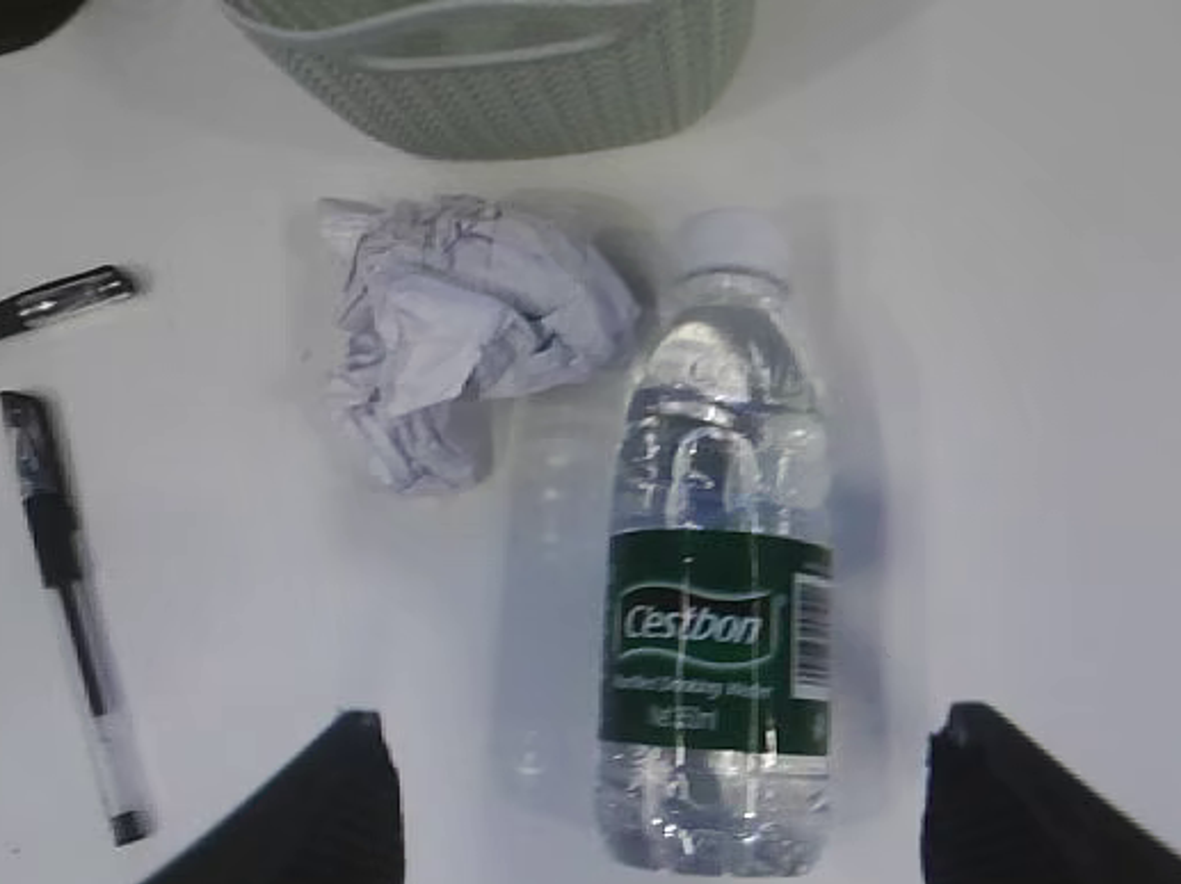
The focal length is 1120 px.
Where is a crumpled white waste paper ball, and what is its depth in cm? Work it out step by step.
Pixel: (458, 325)
Edge pixels: (341, 348), (635, 332)
Span in the image = sqrt((635 - 341)**2 + (348 - 332)**2) = 294 px
Physical span ~ 8.6 cm
Distance = focal length * physical span / span in the image = 1120 * 8.6 / 294 = 32.8 cm
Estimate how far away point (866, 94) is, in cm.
35.7
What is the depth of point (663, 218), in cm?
35.8
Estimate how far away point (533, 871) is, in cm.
32.2
